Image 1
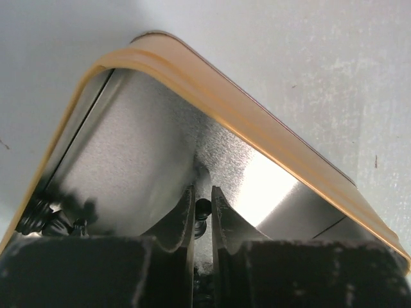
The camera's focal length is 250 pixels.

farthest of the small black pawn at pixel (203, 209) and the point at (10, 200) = point at (10, 200)
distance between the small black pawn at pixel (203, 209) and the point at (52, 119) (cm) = 10.0
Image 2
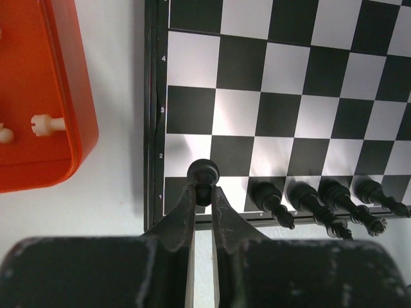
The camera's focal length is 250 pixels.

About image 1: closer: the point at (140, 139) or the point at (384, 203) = point at (140, 139)
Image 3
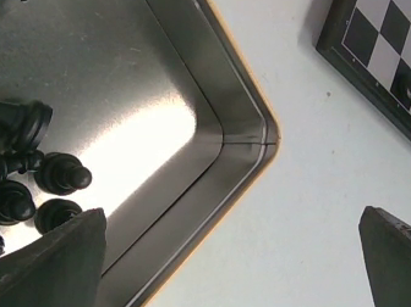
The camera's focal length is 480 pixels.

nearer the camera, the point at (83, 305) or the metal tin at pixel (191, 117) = point at (83, 305)
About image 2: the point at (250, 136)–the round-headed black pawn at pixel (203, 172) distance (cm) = 5.5
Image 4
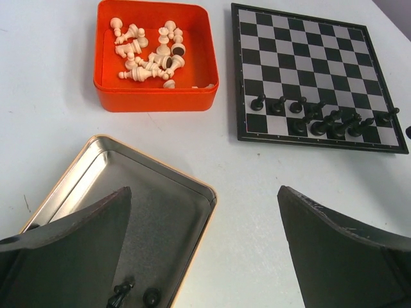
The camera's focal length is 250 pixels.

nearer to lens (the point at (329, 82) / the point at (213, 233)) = point at (213, 233)
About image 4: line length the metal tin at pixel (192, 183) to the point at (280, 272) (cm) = 17.5
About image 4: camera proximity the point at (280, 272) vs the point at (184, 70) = point at (280, 272)
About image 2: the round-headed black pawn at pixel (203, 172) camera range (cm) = 17.0
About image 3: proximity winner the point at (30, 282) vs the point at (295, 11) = point at (30, 282)
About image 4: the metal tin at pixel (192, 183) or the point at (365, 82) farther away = point at (365, 82)
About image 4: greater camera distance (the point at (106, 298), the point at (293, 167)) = point at (293, 167)
